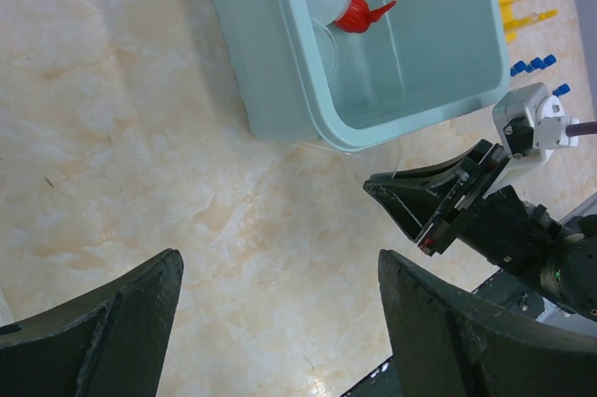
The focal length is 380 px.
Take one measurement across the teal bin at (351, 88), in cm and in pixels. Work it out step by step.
Real size ≈ 23.7 cm
Edges: (236, 75), (509, 75)
Size in pixels = 509 − 236 = 273 px
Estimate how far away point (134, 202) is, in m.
0.315
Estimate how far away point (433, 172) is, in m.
0.347
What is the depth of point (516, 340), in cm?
6.4
